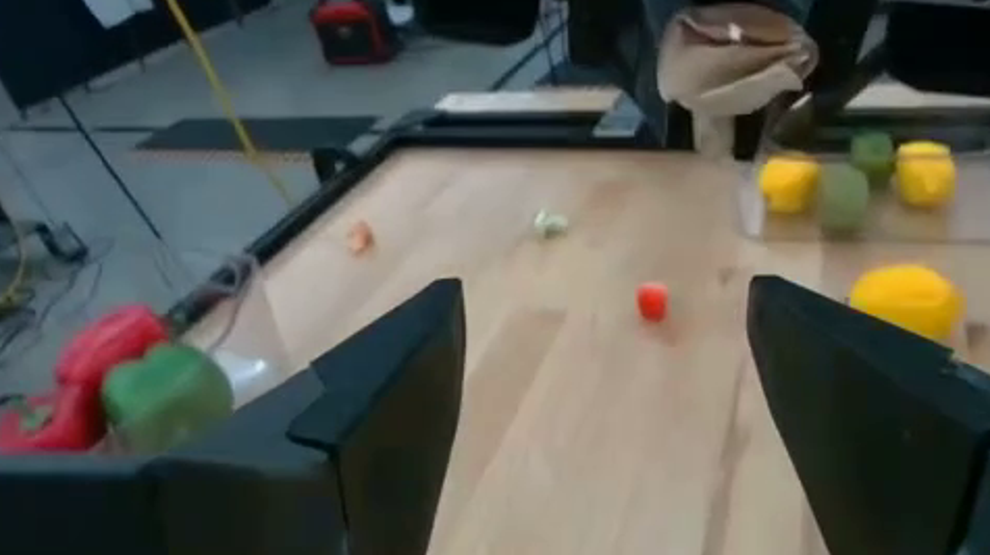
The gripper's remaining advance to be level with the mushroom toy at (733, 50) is 2 cm.
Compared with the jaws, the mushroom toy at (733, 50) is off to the right.
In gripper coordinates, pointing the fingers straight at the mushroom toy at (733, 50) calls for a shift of 2 cm to the right and 4 cm up.
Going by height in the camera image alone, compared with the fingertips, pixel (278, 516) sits lower.
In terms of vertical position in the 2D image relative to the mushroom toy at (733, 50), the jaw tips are further down.
